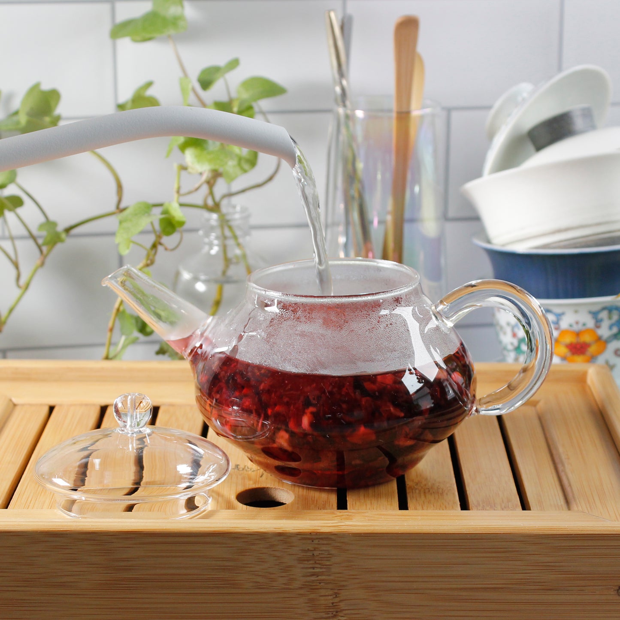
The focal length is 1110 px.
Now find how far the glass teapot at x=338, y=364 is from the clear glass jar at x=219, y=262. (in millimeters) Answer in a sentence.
It comes to 232 mm.
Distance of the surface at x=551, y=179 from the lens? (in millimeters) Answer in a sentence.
I'd say 549 mm.
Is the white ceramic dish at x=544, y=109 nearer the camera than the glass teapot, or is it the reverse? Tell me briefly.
The glass teapot, I think.
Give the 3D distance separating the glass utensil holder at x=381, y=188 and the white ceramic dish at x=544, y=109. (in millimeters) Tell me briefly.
Somewhere around 95 mm.
